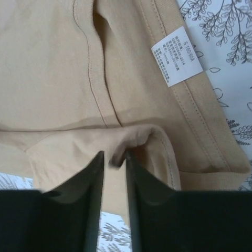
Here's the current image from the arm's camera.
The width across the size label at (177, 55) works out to 2.7 cm.
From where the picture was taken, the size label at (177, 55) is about 14.5 cm away.
